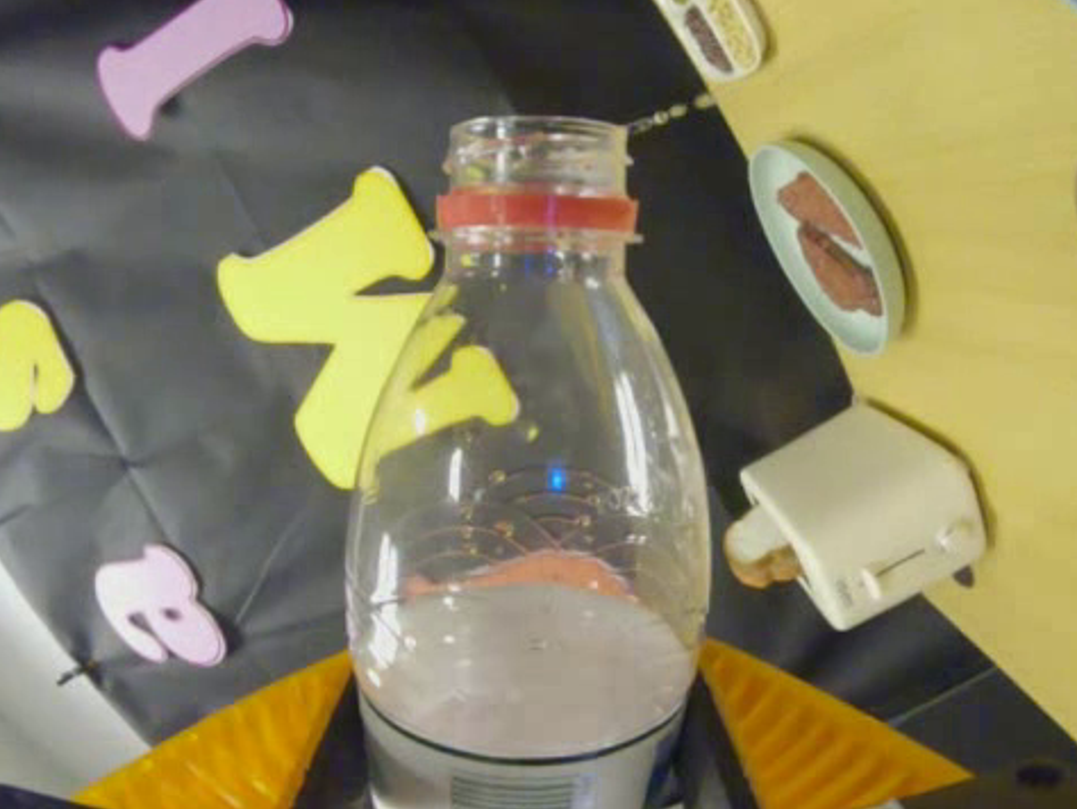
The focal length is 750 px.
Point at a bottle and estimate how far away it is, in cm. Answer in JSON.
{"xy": [535, 519], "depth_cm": 9.9}
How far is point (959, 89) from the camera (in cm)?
33.1
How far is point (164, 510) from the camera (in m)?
1.019
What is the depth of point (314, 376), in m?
0.918
